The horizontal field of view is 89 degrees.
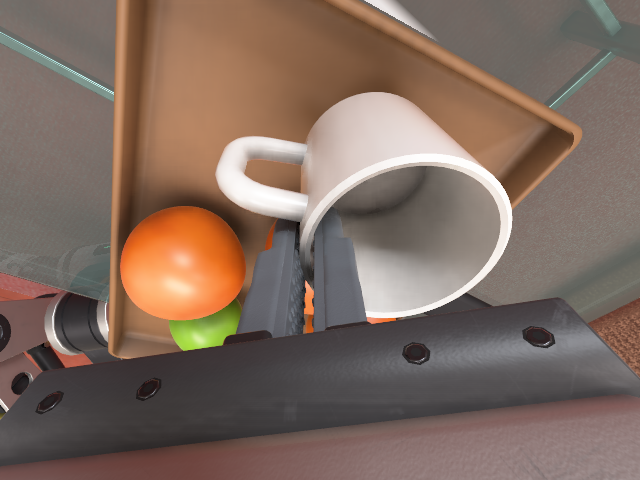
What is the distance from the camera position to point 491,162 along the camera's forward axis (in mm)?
256

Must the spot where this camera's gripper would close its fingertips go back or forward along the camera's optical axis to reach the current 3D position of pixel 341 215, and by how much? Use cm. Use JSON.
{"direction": "forward", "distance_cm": 4.6}

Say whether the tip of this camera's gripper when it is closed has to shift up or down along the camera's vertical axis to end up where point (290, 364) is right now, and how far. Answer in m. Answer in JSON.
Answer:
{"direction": "down", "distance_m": 0.028}

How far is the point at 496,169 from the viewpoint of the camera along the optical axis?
0.260m

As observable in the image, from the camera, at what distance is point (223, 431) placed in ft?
0.171

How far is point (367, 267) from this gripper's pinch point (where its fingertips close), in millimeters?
38

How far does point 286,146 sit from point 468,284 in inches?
4.07

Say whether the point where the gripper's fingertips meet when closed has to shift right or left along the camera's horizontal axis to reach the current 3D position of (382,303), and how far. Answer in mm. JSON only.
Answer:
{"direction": "right", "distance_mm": 33}

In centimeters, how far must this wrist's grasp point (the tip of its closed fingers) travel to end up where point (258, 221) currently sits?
14.1

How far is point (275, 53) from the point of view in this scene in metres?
0.198

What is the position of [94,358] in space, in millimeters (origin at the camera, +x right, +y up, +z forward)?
(-325, -171, 470)

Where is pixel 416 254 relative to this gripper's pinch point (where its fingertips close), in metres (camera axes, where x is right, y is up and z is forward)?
(0.054, -0.012, 0.016)

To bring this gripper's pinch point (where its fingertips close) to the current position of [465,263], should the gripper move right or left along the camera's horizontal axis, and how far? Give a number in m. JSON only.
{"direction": "right", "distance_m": 0.068}

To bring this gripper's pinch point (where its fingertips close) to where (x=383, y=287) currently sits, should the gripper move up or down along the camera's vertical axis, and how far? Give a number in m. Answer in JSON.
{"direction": "down", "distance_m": 0.028}

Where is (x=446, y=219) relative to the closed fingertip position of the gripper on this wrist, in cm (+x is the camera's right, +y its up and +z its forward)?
(6.7, 0.5, 1.0)

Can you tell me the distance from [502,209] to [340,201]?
100mm

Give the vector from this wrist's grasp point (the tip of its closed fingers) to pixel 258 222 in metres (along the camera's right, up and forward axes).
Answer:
(-0.049, 0.010, 0.132)

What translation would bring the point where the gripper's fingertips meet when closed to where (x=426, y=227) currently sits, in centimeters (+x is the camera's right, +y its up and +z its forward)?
(6.1, 0.2, 2.1)

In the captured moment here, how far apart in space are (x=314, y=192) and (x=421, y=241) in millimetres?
79

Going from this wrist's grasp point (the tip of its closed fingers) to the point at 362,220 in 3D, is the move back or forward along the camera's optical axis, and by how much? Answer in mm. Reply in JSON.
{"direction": "forward", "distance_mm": 48}
